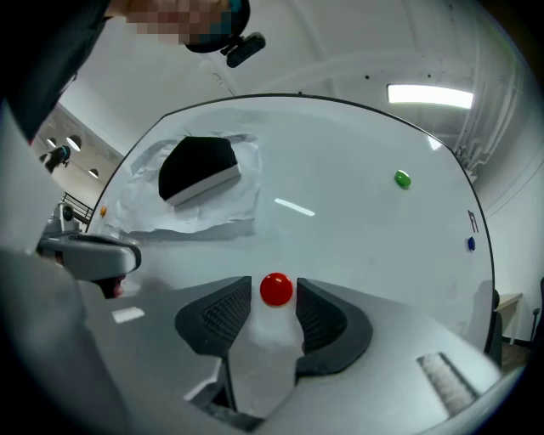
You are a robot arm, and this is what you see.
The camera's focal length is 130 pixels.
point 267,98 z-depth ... 28.9 cm
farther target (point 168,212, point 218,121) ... point 218,121
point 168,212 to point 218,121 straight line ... 24.2 cm
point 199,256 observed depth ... 12.8 cm
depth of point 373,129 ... 20.9 cm
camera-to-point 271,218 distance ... 14.1 cm
